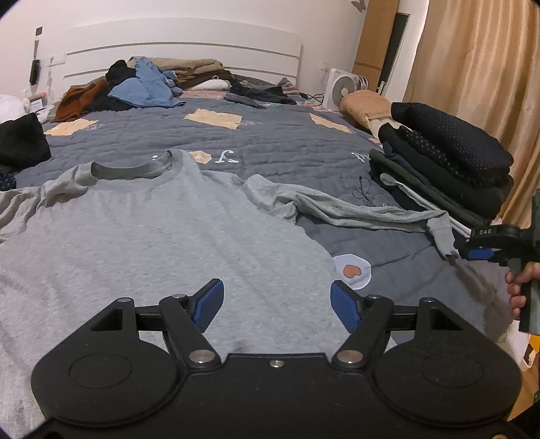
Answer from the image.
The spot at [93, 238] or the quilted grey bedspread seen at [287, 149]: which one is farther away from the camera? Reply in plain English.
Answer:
When the spot at [93, 238] and the quilted grey bedspread seen at [287, 149] are compared by camera distance, the farther is the quilted grey bedspread seen at [287, 149].
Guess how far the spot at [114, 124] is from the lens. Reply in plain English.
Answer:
The distance from the camera to the spot at [114, 124] is 65.6 centimetres.
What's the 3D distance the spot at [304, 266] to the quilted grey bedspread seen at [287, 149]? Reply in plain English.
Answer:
The distance from the spot at [304, 266] to the quilted grey bedspread seen at [287, 149] is 42.3 centimetres.
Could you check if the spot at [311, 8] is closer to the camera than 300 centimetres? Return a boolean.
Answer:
True
